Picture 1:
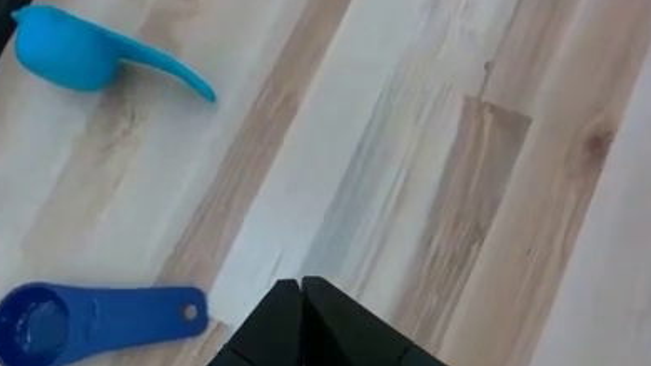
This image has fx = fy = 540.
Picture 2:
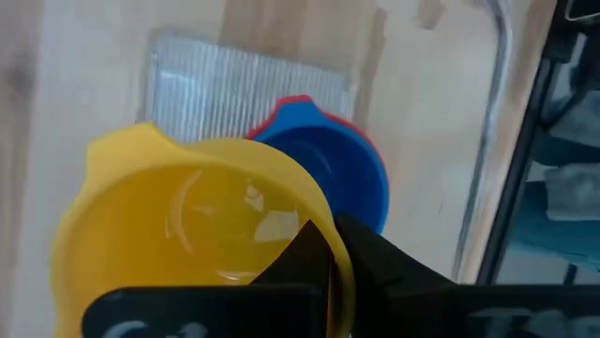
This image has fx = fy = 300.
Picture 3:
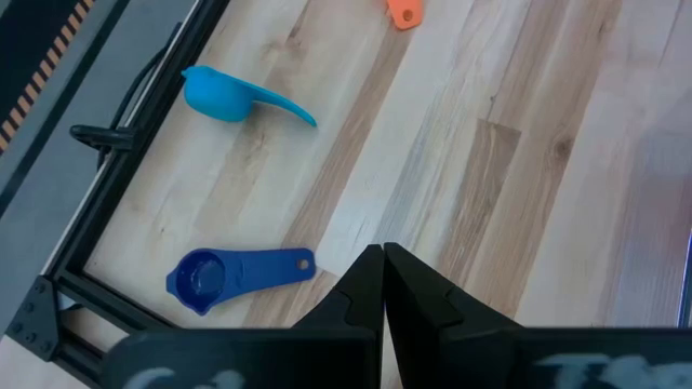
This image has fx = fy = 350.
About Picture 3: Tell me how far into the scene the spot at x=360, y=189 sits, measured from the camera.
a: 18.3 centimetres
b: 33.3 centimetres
b
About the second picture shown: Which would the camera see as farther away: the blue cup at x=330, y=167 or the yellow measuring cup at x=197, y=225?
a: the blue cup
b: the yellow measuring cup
a
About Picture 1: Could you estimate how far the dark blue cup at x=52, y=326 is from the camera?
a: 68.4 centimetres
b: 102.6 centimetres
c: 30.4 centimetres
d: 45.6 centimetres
c
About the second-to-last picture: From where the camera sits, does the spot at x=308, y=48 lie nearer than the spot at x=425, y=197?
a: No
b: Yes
b
